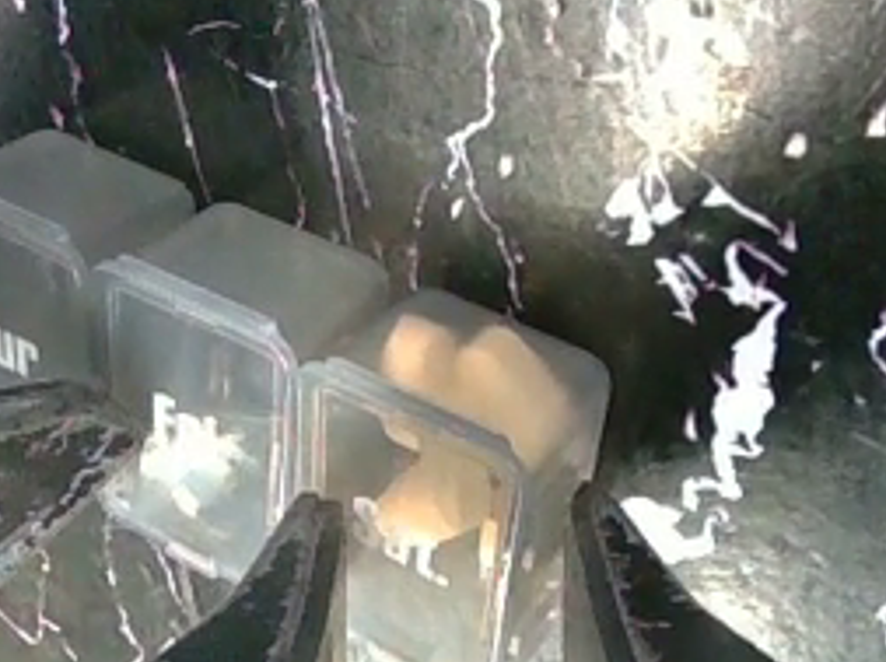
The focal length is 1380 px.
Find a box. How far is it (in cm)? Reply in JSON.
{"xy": [453, 425], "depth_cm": 13.6}
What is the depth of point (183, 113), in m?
0.165
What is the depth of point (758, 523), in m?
0.151
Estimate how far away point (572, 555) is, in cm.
14.0
